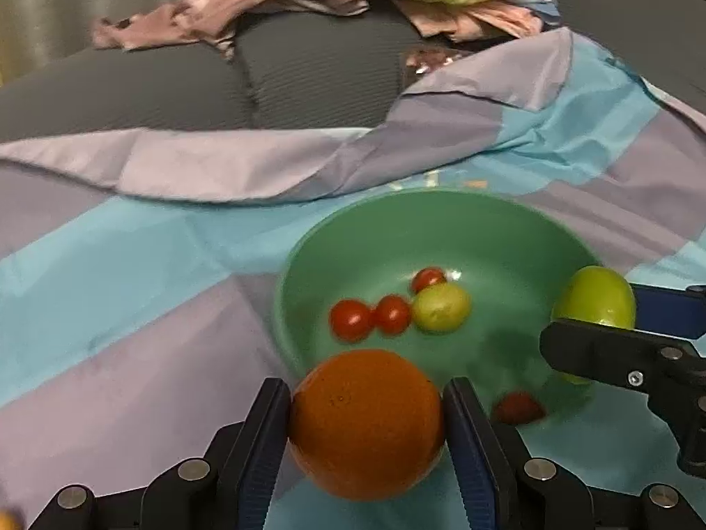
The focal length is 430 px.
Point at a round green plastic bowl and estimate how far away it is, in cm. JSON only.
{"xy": [304, 260], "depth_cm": 27.2}
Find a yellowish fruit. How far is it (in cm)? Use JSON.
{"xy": [443, 307], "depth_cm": 29.4}
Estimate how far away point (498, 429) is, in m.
0.092
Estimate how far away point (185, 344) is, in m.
0.283
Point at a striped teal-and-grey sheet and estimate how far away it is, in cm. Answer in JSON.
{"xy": [95, 288], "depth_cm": 35.6}
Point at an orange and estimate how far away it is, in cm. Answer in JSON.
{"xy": [366, 424], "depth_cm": 10.3}
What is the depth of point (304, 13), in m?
0.511
